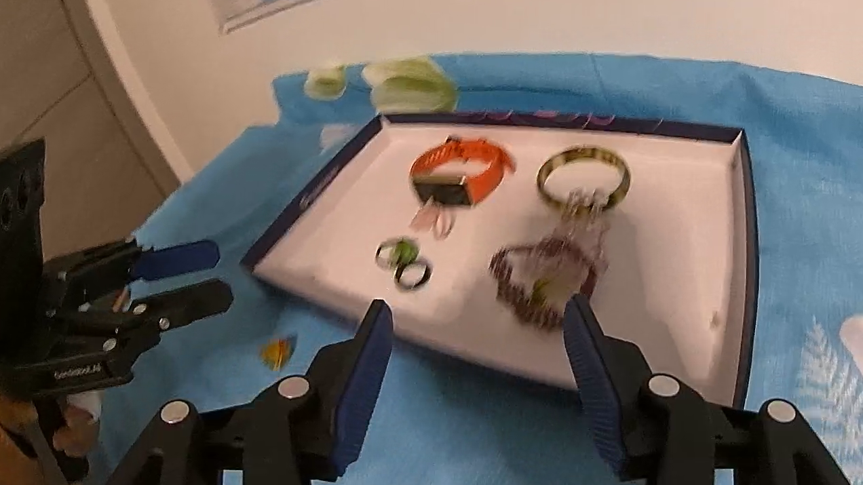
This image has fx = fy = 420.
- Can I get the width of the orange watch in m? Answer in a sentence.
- The orange watch has a width of 0.067 m.
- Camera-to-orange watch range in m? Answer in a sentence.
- Measured from the camera, the orange watch is 0.269 m away.
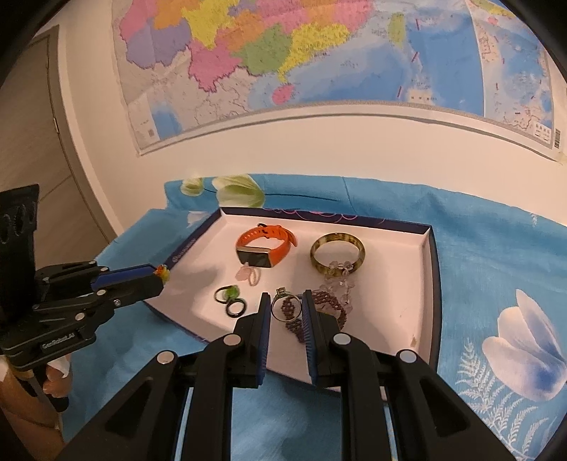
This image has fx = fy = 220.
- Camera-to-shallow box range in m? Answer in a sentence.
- Measured from the camera, the shallow box is 0.184 m away.
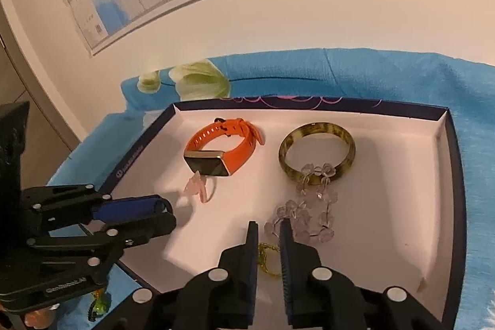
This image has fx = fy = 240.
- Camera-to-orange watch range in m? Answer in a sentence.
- Measured from the camera, the orange watch is 0.197 m away.
